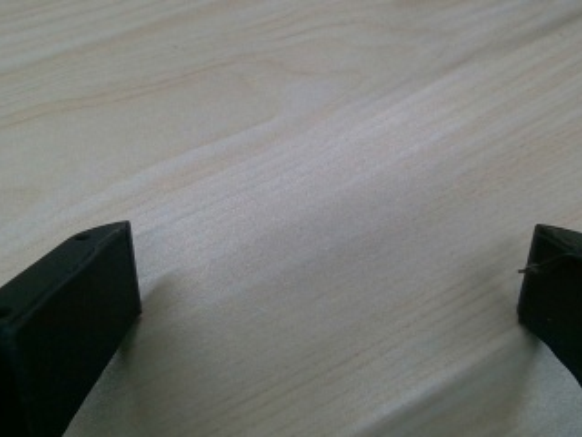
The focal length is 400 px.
[request] Let me know the depth of point 462,182. Use cm.
[reply] Around 11.8 cm.
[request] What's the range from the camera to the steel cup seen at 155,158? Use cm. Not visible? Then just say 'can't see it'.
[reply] can't see it
[request] is the camera less than 35 cm away from point 259,40
[reply] Yep.
[request] Find the table. Give the pixel, then the depth in cm. Not visible? Then just say 'can't see it'.
[reply] 299,137, 12.5 cm
